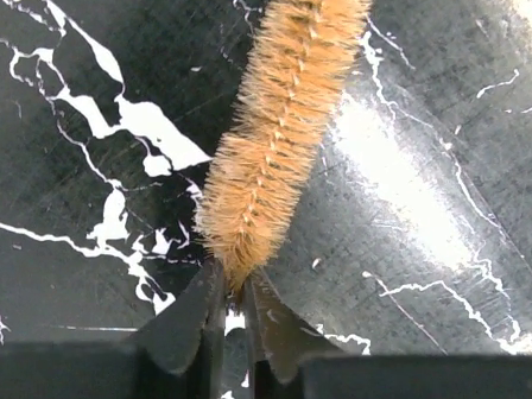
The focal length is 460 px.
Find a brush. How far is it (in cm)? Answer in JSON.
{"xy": [304, 50], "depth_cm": 12.0}
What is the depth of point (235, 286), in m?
0.14
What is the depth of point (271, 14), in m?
0.12
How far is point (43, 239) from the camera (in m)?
0.15
